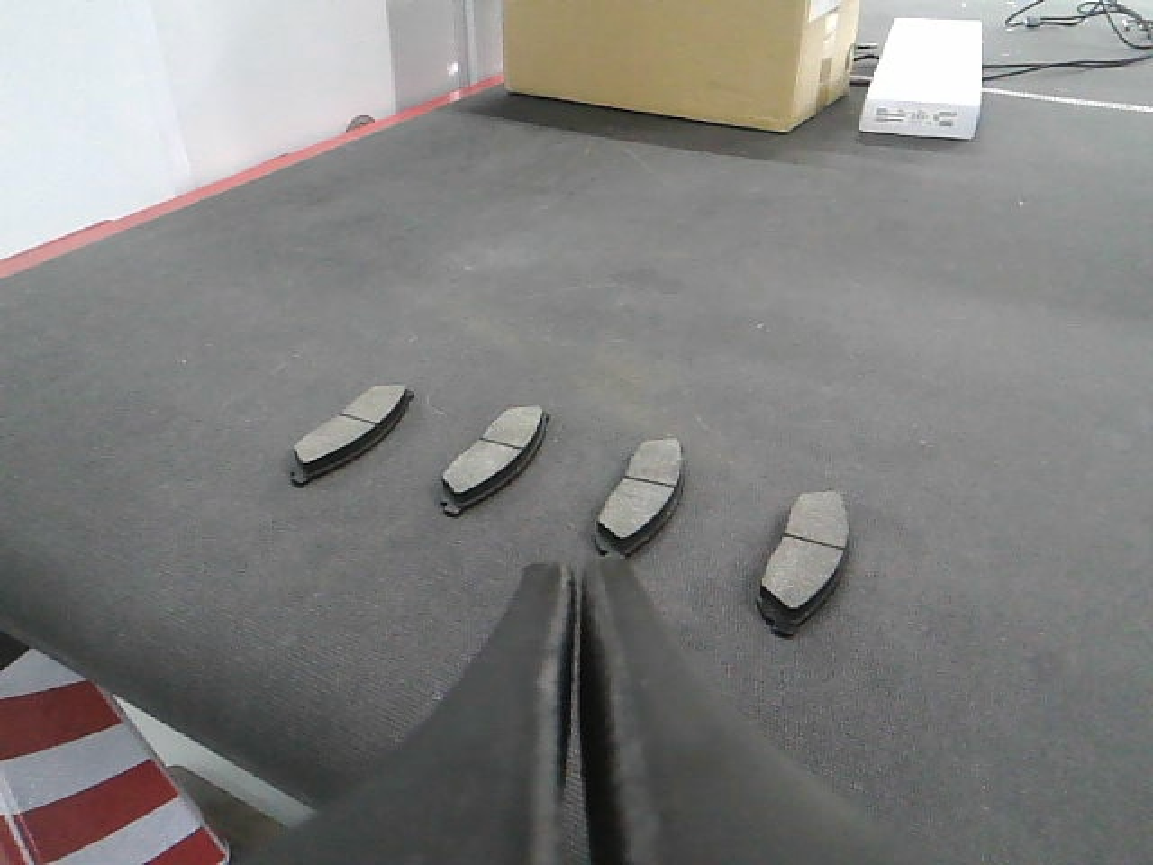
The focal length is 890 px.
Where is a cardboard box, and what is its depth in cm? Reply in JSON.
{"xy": [759, 63], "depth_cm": 114.6}
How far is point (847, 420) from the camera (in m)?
0.609
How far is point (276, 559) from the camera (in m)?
0.506
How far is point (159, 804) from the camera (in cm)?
87.8
